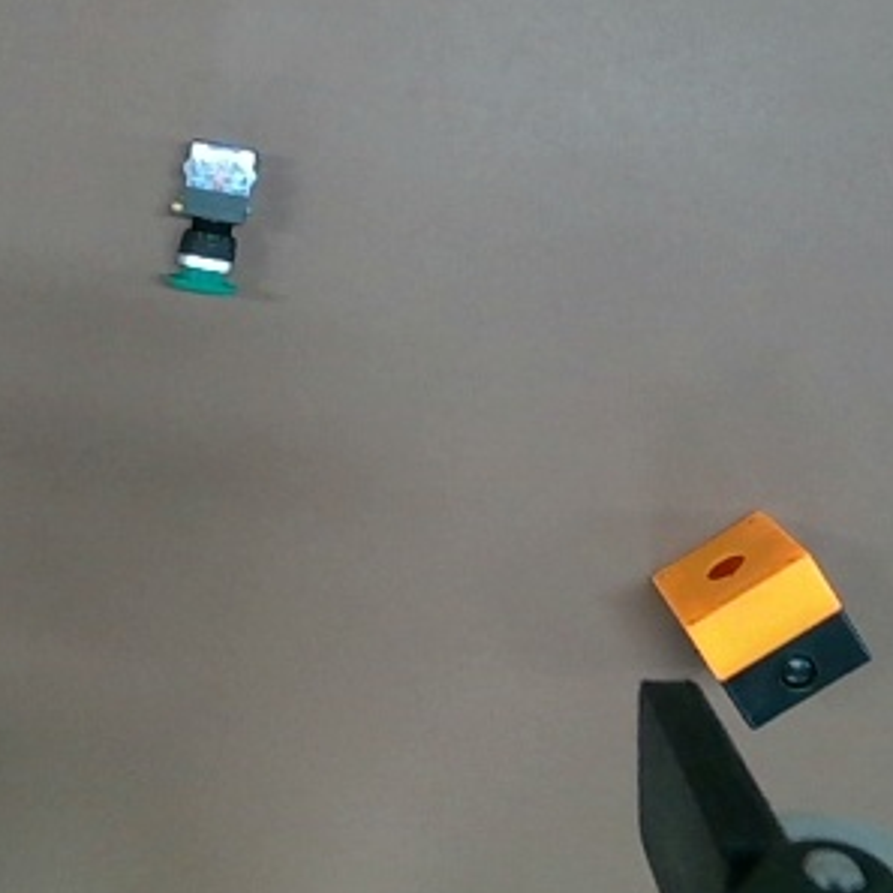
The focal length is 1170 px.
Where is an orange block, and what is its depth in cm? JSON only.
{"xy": [750, 590], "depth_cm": 57.1}
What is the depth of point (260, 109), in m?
0.616
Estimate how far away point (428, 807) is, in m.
0.662
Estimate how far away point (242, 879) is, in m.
0.667
